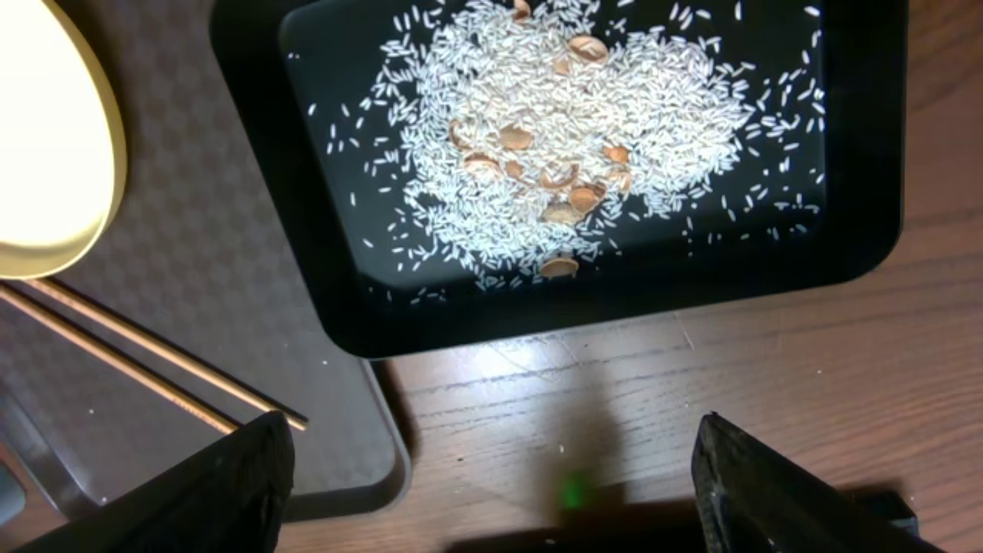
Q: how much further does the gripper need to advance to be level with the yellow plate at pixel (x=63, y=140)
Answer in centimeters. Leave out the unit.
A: 21.7
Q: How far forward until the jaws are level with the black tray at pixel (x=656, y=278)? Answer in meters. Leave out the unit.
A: 0.166
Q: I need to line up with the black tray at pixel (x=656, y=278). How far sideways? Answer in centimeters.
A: right by 8.8
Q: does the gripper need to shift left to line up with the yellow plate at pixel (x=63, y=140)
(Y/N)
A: Y.
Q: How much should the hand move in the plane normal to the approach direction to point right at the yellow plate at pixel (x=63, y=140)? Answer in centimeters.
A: left by 24.6, then up by 2.3
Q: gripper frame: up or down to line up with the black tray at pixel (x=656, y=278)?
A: down
